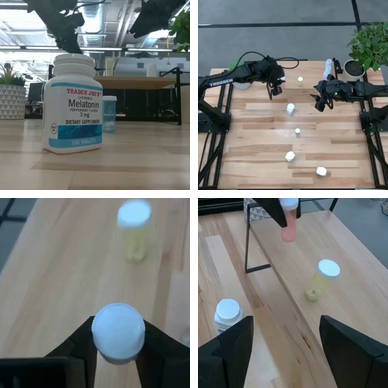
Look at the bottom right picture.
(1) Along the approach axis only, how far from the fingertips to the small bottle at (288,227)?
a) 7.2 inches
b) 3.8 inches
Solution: a
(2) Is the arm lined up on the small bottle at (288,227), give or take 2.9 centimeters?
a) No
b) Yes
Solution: a
